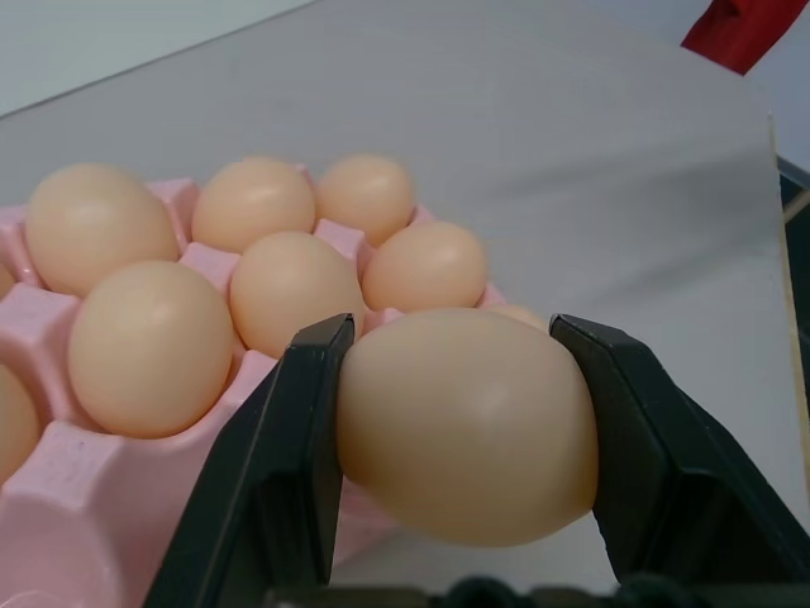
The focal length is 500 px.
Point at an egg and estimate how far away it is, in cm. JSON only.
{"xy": [149, 342], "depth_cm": 11.2}
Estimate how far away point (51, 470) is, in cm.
10.1
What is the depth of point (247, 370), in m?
0.127
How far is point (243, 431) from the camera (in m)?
0.068
